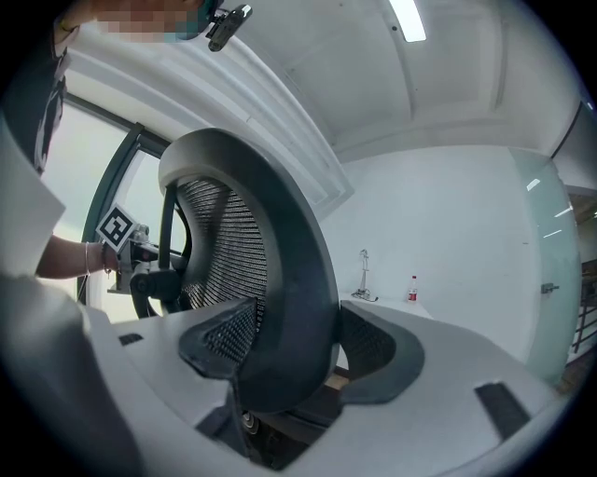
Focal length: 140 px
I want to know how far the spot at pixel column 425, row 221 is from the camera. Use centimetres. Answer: around 105.7 cm
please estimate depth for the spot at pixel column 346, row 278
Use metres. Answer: around 1.386 m
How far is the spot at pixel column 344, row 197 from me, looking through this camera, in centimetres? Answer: around 166.9 cm
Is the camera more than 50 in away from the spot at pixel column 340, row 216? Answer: yes
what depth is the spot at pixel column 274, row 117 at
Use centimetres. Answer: around 79.9 cm
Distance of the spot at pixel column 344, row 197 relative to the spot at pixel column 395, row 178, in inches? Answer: around 24.6 in
